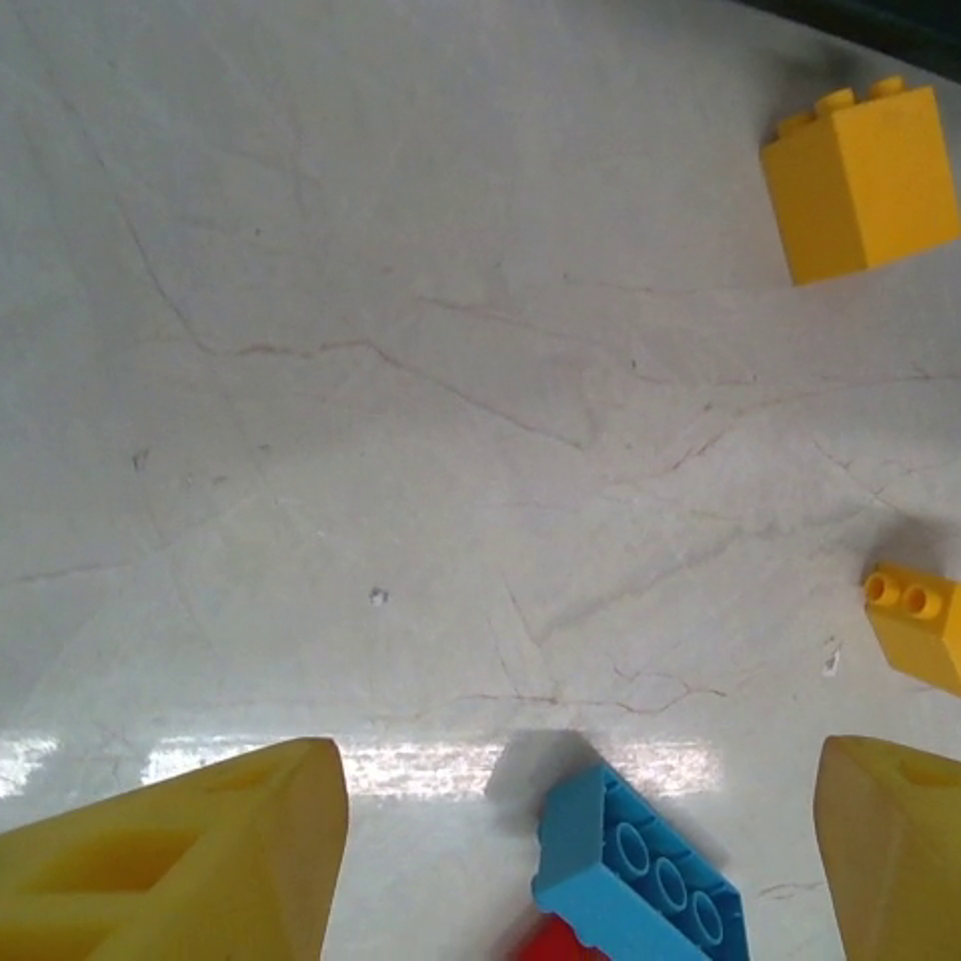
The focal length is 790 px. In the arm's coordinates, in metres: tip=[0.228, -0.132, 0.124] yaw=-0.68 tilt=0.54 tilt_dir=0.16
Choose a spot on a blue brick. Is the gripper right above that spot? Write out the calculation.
Blue brick: at (641, 881)
Spot straight below the gripper: (412, 604)
Error right in the image ≈ 0.051 m
Error up in the image ≈ -0.071 m
Image right, in the arm's axes = (cos(yaw), sin(yaw)) = (cos(-0.68), sin(-0.68)) = (0.778, -0.629)
Image up, in the arm's axes = (-sin(yaw), cos(yaw)) = (0.629, 0.778)
Move = error right × image right + error up × image up = 0.051 × (0.778, -0.629) + (-0.071) × (0.629, 0.778) = (-0.005, -0.087) m
New position = tip + move = (0.228, -0.132) + (-0.005, -0.087) = (0.223, -0.219) m
Length of the move = √((-0.005)² + (-0.087)²) = 0.087 m
Lined up (within 0.02 m)? 0.087 ≥ 0.02, so no
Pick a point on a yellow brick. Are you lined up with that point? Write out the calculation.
Yellow brick: at (861, 181)
Spot straight below the gripper: (412, 604)
Error right in the image ≈ 0.103 m
Error up in the image ≈ 0.101 m
Image right, in the arm's axes = (cos(yaw), sin(yaw)) = (cos(-0.68), sin(-0.68)) = (0.778, -0.629)
Image up, in the arm's axes = (-sin(yaw), cos(yaw)) = (0.629, 0.778)
Move = error right × image right + error up × image up = 0.103 × (0.778, -0.629) + 0.101 × (0.629, 0.778) = (0.144, 0.014) m
New position = tip + move = (0.228, -0.132) + (0.144, 0.014) = (0.372, -0.118) m
Length of the move = √(0.144² + 0.014²) = 0.145 m
Lined up (within 0.02 m)? 0.145 ≥ 0.02, so no
